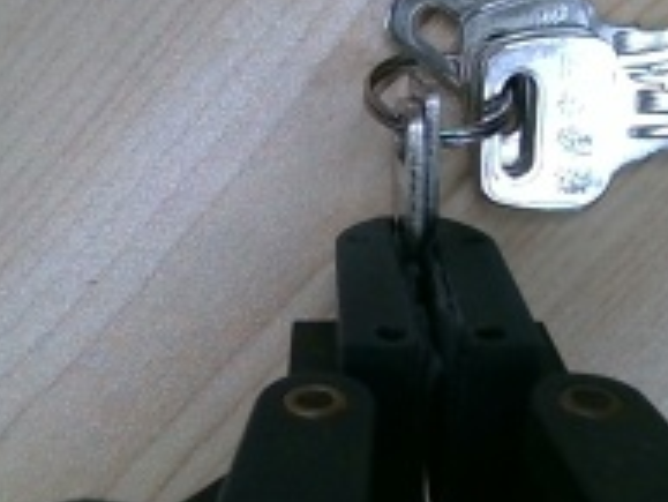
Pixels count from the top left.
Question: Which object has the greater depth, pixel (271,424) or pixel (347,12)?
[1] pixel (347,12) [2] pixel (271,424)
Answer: 1

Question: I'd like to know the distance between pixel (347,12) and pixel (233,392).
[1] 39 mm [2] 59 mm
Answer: 2

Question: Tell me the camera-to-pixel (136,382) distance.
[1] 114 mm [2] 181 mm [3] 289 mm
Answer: 1

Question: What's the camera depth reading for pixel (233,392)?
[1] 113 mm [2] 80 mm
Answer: 1

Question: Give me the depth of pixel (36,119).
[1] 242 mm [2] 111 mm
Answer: 2

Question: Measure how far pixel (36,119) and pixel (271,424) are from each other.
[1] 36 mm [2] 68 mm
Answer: 2

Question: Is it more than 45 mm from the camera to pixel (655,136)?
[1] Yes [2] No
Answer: 1

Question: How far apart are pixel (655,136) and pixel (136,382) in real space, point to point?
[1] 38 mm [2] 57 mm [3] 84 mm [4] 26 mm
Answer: 3

